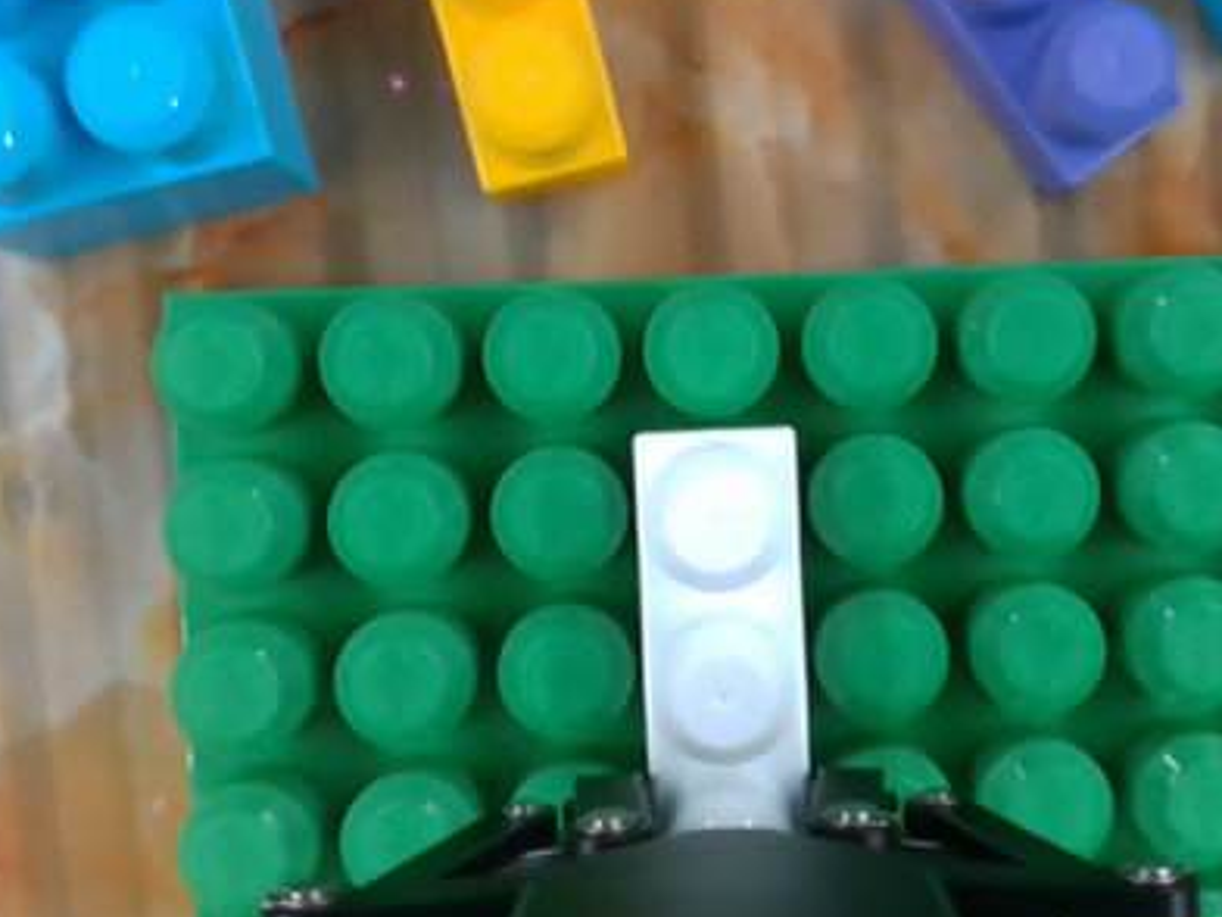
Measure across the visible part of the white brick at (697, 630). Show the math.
Actual size ≈ 2.0 cm
Endpoints: (639, 633), (801, 626)
Size in the image = √((801 - 639)² + (633 - 626)²) = 162 px
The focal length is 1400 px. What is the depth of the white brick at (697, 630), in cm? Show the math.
Distance from the camera = focal length · actual size / size in the image = 1400 · 2.0 / 162 = 17.3 cm
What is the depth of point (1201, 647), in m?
0.221
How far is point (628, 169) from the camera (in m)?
0.314
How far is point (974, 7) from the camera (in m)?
0.289
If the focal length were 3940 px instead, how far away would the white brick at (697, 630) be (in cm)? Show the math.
Distance from the camera = focal length · actual size / size in the image = 3940 · 2.0 / 162 = 48.6 cm
